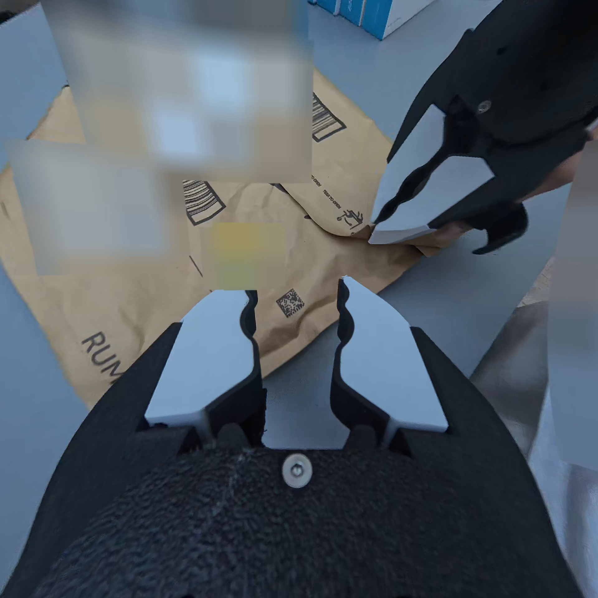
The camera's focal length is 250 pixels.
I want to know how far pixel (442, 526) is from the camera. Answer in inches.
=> 1.7 in or so.
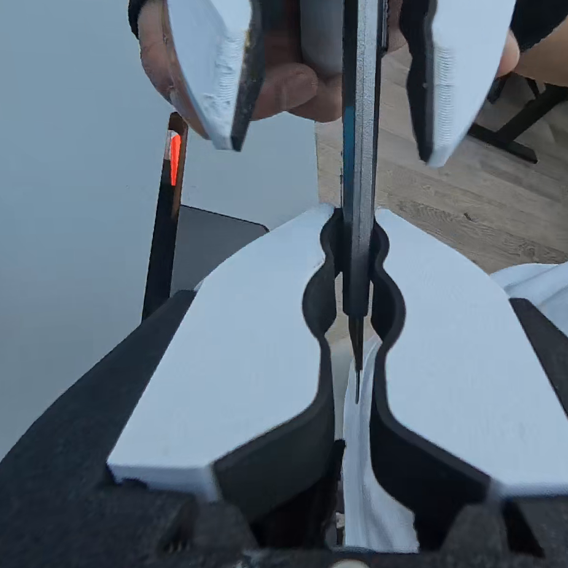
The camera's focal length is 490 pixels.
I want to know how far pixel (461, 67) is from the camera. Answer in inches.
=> 3.6 in or so.
